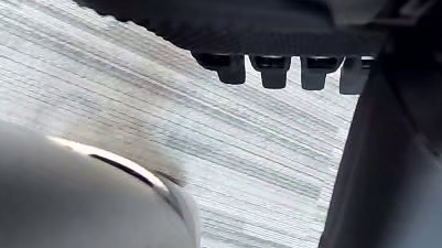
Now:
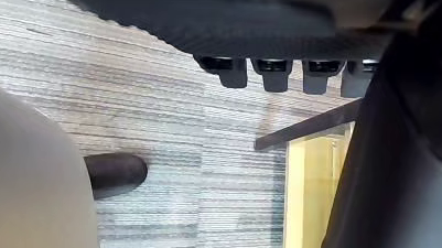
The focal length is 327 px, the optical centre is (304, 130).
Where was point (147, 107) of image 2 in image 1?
[295, 136]
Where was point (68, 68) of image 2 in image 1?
[249, 91]
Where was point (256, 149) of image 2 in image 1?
hidden
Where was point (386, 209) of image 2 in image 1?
on the gripper
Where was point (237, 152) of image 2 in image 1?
hidden
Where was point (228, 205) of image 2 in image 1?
hidden
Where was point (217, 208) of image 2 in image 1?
hidden
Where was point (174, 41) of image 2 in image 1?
on the gripper
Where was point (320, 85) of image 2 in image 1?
on the gripper
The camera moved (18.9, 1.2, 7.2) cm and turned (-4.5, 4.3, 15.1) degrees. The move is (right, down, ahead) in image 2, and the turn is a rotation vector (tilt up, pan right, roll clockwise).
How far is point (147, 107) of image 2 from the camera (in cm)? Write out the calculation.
Match in image 1: (295, 136)
Lens distortion: small
With the camera's turn undone = (295, 136) rotated by (4.5, -4.3, -15.1) degrees = (269, 116)
Shift in x = 269 - 147 = 122 px
Pixels from centre = 269 - 304 = -35 px
Depth = (focal length × move right - pixels from centre × move ahead) / shift = (327 × 18.9 - (-35) × 7.2) / 122 = (6180.3 - (-252)) / 122 = 6432.3 / 122 = 52.7 cm
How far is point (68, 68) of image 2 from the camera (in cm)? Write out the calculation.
Match in image 1: (249, 91)
Lens distortion: small
With the camera's turn undone = (249, 91) rotated by (4.5, -4.3, -15.1) degrees = (211, 84)
Shift in x = 211 - 68 = 143 px
Pixels from centre = 211 - 304 = -93 px
Depth = (focal length × move right - pixels from centre × move ahead) / shift = (327 × 18.9 - (-93) × 7.2) / 143 = (6180.3 - (-669.6)) / 143 = 6849.9 / 143 = 47.9 cm
